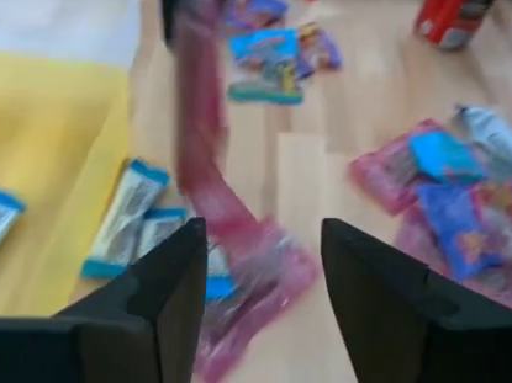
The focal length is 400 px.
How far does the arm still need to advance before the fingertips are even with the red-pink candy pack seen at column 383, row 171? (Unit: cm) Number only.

21.3

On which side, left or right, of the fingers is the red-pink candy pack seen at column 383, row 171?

right

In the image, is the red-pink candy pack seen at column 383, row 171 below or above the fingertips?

above

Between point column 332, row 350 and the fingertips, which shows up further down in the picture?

point column 332, row 350

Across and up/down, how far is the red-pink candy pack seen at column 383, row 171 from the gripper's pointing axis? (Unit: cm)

right by 11.7, down by 6.3

